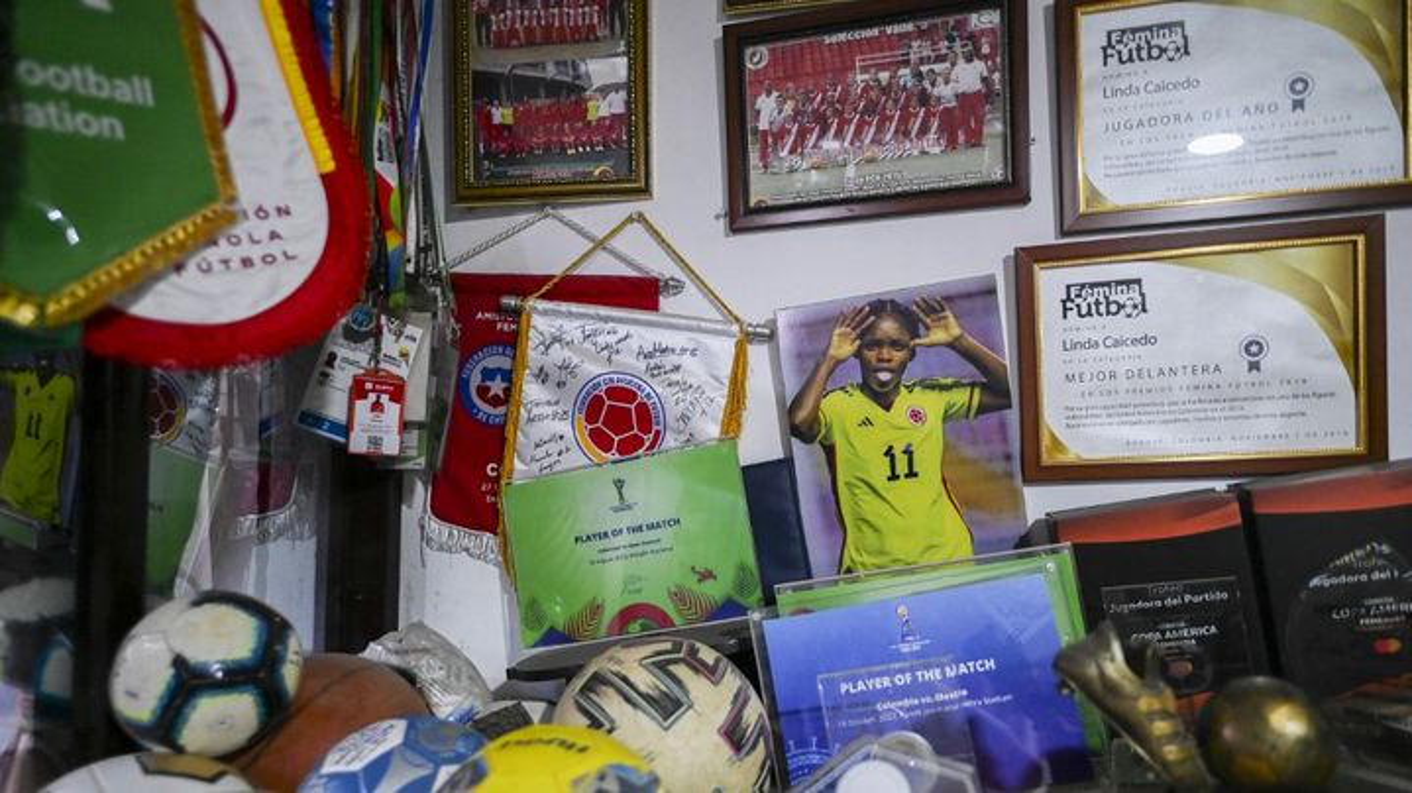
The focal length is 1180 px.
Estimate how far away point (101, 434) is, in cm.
90.1
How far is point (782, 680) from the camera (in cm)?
97.6
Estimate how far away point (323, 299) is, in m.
0.85
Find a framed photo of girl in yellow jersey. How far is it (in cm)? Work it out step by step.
Location: (902, 426)
Endpoints: (894, 293), (910, 564)
Size in pixels = √((910 - 894)² + (564 - 293)²) = 271 px
True size ≈ 26.8 cm
Distance from the camera = focal length × true size / size in pixels = 1180 × 26.8 / 271 = 116.7 cm
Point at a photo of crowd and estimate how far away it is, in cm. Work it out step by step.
Location: (876, 110)
Endpoints: (747, 138), (1002, 87)
Size in pixels = √((1002 - 747)² + (138 - 87)²) = 260 px
True size ≈ 26.1 cm
Distance from the camera = focal length × true size / size in pixels = 1180 × 26.1 / 260 = 118.5 cm
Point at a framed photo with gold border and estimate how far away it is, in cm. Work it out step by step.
Location: (1204, 354)
Endpoints: (1020, 377), (1381, 334)
Size in pixels = √((1381 - 1020)² + (377 - 334)²) = 364 px
True size ≈ 33.9 cm
Distance from the camera = focal length × true size / size in pixels = 1180 × 33.9 / 364 = 109.9 cm
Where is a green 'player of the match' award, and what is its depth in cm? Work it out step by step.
Location: (631, 546)
Endpoints: (515, 572), (749, 521)
Size in pixels = √((749 - 515)² + (572 - 521)²) = 239 px
True size ≈ 24.1 cm
Distance from the camera = focal length × true size / size in pixels = 1180 × 24.1 / 239 = 119.0 cm
